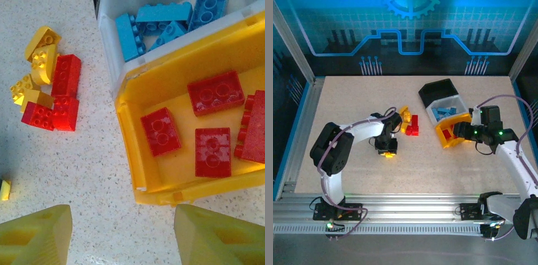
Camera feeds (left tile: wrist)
The lateral shift required before the jaws line up with the red bricks at column 212, row 152 is 9 cm right.
In the gripper's forward direction, the gap from the tips to the white bin at column 108, row 45 measures 22 cm.
Moving straight along its axis, the tool tip reaches the level of the red bricks at column 212, row 152 after 11 cm.
The TCP must translate sideways to align with the yellow bin at column 218, row 188, by 7 cm right.
The in-plane displacement between the gripper axis and the white bin at column 108, row 45 amounts to 2 cm left and 5 cm up.
The yellow bin at column 218, row 188 appears at a camera distance of 16 cm.
